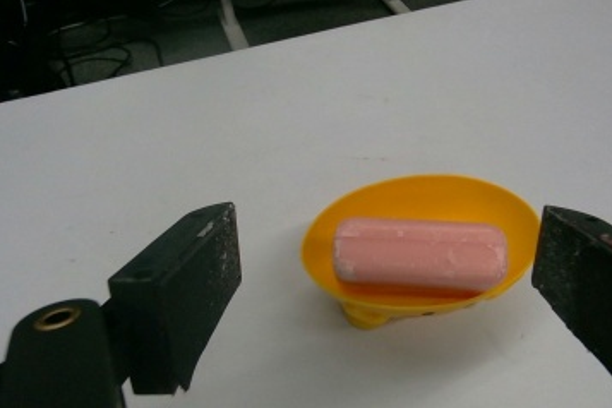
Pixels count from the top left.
To set a sponge in the opposite half of the image from the part of the soap dish seen at x=504, y=210, should the robot put it in the right or left half?
left
When adding a border on one side to centre the soap bar, which side is left without a border, right or left?
left
